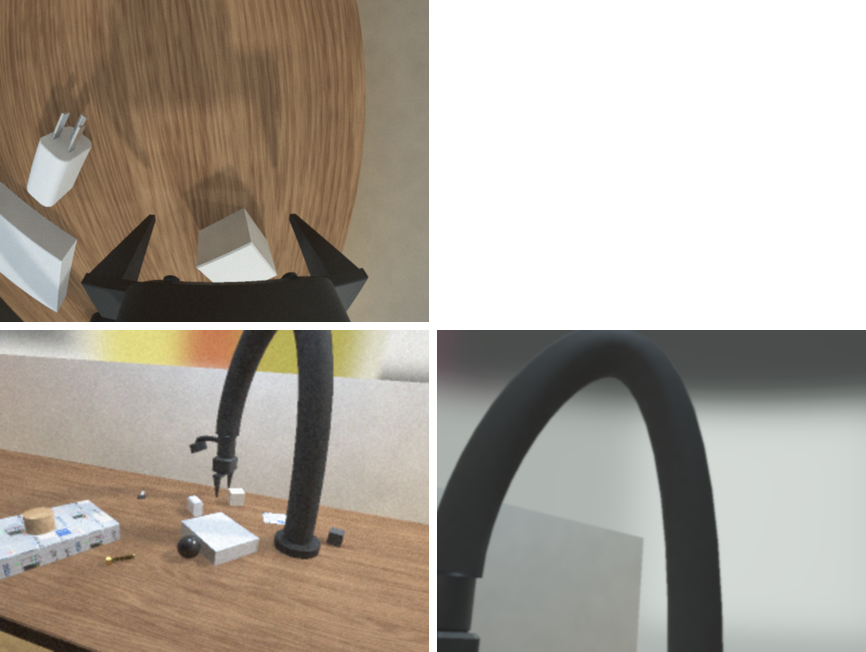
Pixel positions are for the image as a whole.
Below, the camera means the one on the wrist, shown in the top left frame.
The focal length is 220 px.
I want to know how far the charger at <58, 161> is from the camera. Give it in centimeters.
~9.4 centimeters
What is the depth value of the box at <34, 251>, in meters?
~0.128 meters
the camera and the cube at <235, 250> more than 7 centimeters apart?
yep
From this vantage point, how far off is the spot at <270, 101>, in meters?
~0.120 meters
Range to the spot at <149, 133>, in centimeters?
~12.6 centimeters
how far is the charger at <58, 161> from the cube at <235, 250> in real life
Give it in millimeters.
~106 millimeters
